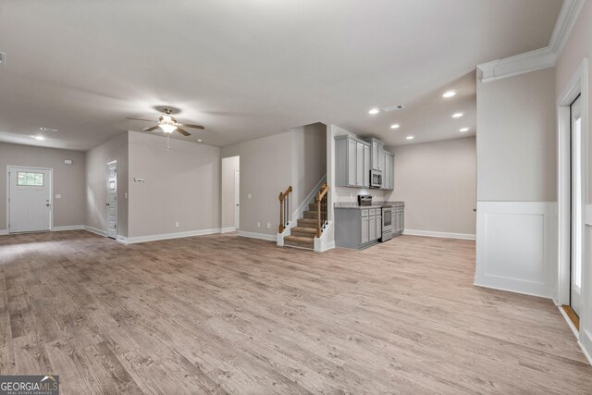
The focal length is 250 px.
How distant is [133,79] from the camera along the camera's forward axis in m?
3.51

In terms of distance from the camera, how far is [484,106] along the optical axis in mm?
3184

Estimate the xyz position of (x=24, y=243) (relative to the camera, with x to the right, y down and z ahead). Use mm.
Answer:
(-6858, 1168, 6305)

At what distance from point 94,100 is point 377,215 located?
6209 mm

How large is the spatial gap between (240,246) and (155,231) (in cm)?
262

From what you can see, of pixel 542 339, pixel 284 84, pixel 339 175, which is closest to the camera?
pixel 542 339

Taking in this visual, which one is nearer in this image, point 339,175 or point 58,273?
point 58,273

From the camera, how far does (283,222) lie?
634 cm

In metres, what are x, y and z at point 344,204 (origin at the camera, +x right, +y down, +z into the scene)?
(1.19, 0.18, 6.13)

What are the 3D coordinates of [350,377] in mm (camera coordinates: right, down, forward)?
(345, 1151, 1593)

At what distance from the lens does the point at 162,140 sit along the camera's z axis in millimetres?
6883

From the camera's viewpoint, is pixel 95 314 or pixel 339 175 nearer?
pixel 95 314

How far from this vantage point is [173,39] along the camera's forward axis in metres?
2.65

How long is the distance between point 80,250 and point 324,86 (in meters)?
6.17

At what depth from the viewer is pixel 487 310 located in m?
2.55

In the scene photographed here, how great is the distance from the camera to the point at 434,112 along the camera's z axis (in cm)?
489

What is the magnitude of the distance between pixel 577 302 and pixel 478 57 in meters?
2.80

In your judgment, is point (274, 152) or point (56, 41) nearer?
point (56, 41)

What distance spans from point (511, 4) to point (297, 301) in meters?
3.45

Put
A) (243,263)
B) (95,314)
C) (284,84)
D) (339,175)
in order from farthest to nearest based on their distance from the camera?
(339,175) > (243,263) > (284,84) > (95,314)

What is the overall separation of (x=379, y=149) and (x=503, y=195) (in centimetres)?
437

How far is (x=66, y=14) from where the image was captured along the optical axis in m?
2.29

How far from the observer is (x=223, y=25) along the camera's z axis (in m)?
2.44
